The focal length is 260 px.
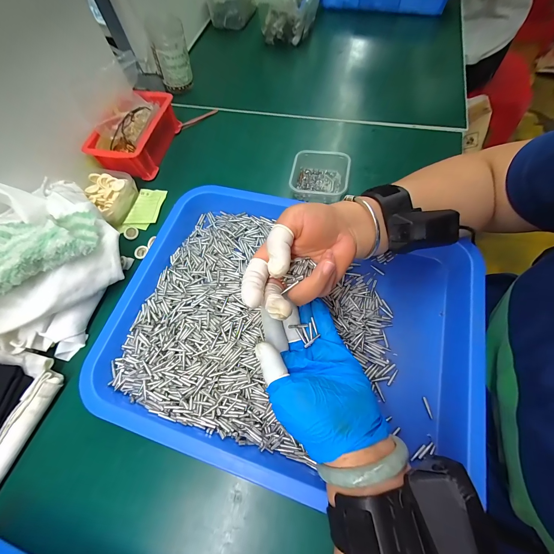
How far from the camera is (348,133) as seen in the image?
1.461 feet

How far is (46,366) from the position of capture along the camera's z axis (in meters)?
0.285

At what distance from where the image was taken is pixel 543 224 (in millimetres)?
263

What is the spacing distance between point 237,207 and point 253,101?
58.5cm

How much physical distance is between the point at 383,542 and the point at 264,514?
5.07 inches

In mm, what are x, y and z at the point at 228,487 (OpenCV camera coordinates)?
(-46, 201, 248)

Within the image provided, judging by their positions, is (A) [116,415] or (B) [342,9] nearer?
(A) [116,415]

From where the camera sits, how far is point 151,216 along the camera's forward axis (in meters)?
0.389

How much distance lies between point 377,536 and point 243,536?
0.463ft

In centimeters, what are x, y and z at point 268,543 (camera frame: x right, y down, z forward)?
(-0.7, 23.3, 22.8)

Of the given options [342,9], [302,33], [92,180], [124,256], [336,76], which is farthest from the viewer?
[336,76]

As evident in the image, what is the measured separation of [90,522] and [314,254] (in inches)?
12.98

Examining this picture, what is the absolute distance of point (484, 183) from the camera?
268 mm

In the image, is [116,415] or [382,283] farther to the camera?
[382,283]

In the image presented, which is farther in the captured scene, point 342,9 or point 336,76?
point 336,76

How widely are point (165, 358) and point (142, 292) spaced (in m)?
0.094

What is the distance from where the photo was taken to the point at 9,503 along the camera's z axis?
0.252 m

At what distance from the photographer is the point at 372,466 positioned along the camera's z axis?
6.66 inches

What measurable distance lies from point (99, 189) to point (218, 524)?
17.37 inches

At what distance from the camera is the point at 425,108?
0.844 m

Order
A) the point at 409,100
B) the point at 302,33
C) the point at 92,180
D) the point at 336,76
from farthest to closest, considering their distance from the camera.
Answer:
the point at 409,100 > the point at 336,76 > the point at 302,33 > the point at 92,180

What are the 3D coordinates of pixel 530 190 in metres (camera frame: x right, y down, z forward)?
(0.234, -0.080, 0.241)

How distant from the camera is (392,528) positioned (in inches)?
6.13
